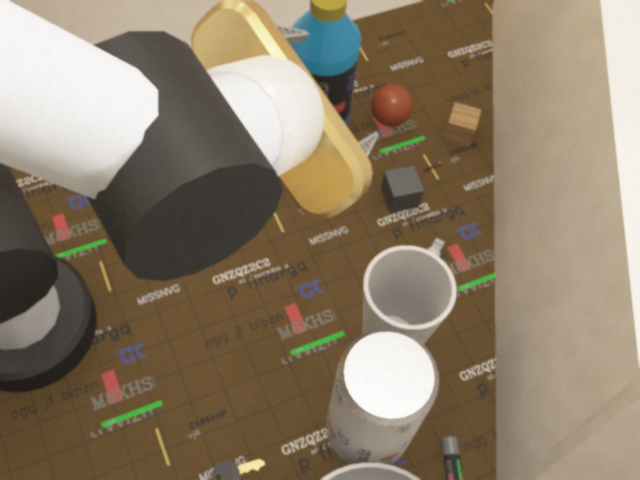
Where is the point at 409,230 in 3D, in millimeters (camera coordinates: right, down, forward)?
(80, -9, 702)

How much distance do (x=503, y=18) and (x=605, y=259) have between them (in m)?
0.42

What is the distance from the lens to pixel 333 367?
0.63 meters

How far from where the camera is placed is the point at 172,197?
33.6 cm

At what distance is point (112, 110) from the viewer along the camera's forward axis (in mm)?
335

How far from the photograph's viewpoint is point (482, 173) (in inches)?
29.06

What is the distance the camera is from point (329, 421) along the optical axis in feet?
1.89

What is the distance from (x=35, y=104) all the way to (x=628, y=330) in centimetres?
29.2

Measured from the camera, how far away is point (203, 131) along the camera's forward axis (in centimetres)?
34.9

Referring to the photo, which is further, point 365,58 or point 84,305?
point 365,58

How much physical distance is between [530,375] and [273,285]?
0.23m

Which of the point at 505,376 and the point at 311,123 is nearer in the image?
the point at 311,123

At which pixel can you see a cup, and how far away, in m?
[407,292], 0.622 m

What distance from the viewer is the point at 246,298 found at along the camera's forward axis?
65.9 cm

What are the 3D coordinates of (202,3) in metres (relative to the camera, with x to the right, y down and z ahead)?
(-0.319, -0.642, 2.128)

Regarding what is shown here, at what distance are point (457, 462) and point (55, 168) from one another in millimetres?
388

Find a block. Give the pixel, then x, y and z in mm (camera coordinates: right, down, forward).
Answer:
(402, 189), at (73, -44, 690)

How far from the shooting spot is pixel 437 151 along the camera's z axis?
74.8cm

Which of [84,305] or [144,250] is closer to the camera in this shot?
[144,250]
